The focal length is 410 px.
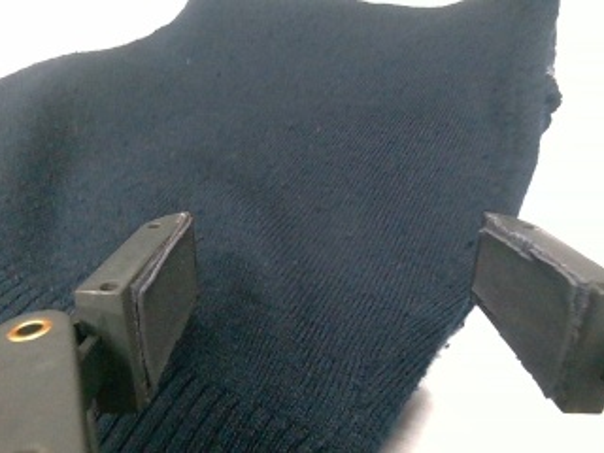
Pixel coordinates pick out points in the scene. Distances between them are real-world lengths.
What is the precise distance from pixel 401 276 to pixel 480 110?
0.108 metres

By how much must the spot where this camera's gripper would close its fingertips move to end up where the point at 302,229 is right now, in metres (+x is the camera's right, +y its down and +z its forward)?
(-0.008, -0.005, 0.044)

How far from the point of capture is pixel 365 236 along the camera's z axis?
15.5cm

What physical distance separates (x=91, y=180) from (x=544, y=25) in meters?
0.256

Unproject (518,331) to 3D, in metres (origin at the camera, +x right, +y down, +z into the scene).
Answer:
(0.044, 0.022, 0.084)

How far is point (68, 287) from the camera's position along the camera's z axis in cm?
11.8

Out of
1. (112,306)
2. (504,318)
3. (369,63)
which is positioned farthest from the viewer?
(369,63)

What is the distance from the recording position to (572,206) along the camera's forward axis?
17.1 centimetres

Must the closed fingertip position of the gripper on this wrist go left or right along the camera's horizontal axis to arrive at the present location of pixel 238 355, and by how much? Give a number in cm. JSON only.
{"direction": "left", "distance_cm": 2.6}

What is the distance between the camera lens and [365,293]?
0.132m

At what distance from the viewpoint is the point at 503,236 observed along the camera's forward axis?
0.291 feet

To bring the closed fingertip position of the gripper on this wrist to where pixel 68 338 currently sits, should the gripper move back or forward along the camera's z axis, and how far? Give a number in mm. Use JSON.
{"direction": "back", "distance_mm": 52}

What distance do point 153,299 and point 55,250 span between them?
7.7cm

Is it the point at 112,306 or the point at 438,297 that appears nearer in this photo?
the point at 112,306

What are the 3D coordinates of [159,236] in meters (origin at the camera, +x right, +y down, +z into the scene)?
(-0.031, 0.002, 0.088)

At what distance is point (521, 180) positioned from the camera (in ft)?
0.579

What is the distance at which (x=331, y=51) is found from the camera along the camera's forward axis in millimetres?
218

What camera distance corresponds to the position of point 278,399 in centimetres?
10.1

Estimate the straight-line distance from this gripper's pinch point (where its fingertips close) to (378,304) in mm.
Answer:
29

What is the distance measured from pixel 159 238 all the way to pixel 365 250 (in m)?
0.082

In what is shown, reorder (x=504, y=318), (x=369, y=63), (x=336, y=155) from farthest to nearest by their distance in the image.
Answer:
(x=369, y=63) → (x=336, y=155) → (x=504, y=318)

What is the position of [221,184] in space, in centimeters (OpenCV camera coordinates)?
(-3.3, -1.8, 17.0)

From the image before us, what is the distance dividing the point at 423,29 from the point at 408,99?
0.062 meters

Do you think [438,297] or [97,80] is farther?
[97,80]

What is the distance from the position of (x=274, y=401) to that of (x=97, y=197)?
0.354ft

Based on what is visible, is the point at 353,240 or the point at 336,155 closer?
the point at 353,240

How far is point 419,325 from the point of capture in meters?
0.123
